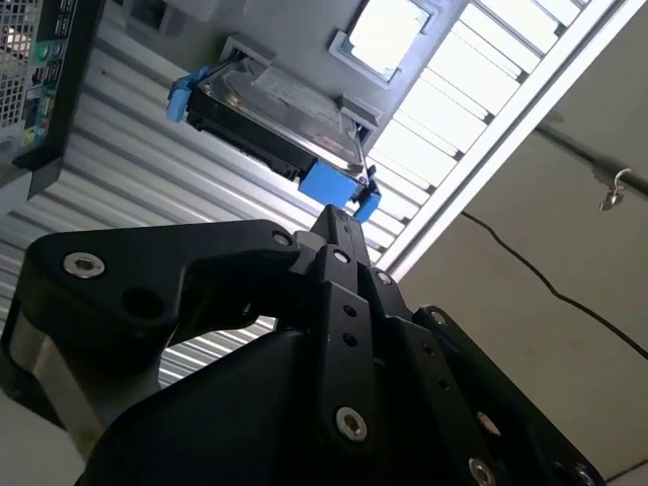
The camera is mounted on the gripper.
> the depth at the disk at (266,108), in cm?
Approx. 20.8 centimetres.
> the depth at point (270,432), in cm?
Approx. 6.4 centimetres.
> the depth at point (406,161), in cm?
Approx. 36.6 centimetres.
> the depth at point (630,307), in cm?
Approx. 147.8 centimetres.
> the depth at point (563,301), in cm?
Approx. 147.0 centimetres.
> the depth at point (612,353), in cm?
Approx. 161.8 centimetres.
